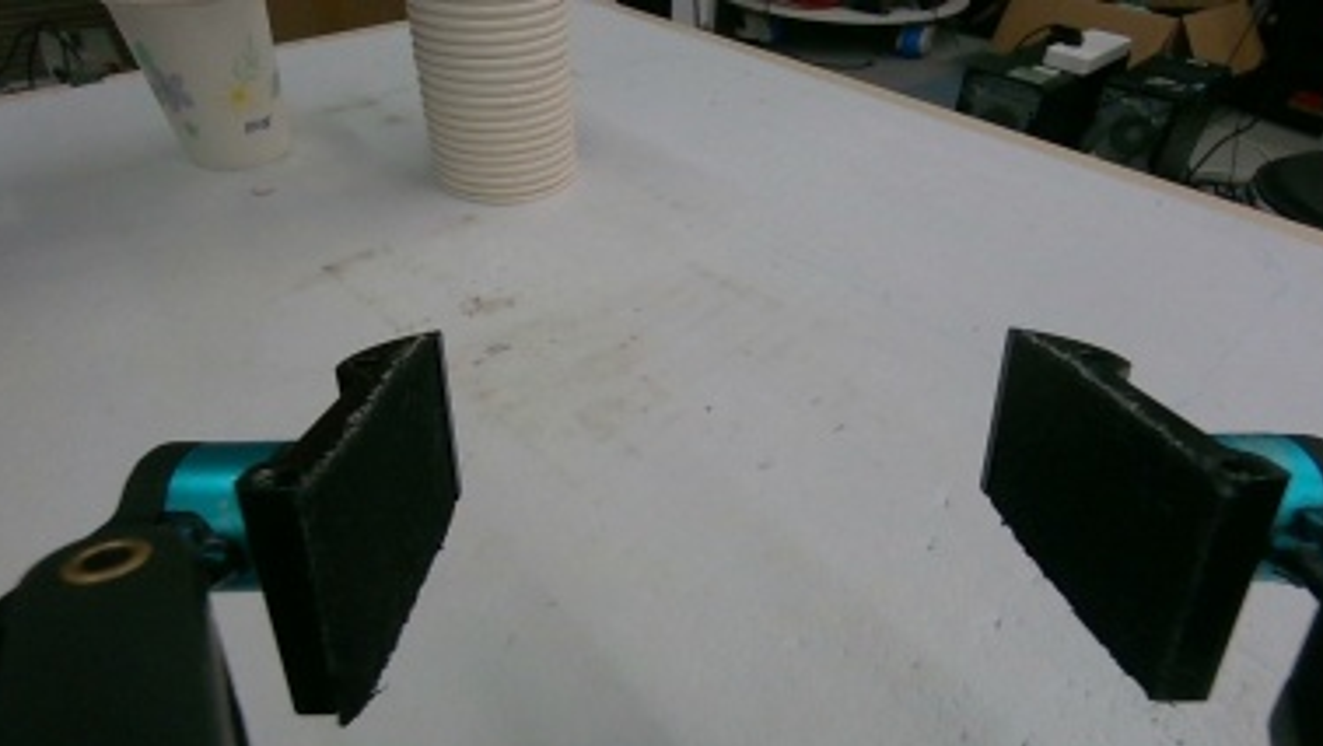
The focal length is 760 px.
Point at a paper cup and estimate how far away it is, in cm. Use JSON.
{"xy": [201, 43], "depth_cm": 35.2}
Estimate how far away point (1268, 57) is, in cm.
218.2
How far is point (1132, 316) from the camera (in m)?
0.30
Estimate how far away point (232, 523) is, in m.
0.08
